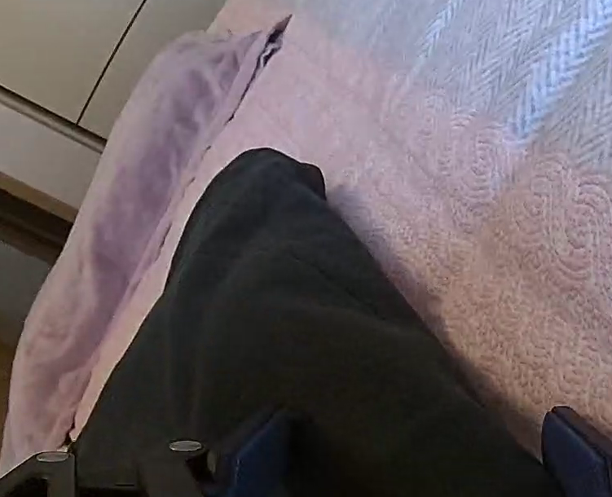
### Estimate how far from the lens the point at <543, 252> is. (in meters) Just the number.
0.180

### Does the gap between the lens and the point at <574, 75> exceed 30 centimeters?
No.

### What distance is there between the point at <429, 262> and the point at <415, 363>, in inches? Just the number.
3.6

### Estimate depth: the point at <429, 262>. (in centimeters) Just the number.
23.4

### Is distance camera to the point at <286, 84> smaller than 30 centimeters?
No.

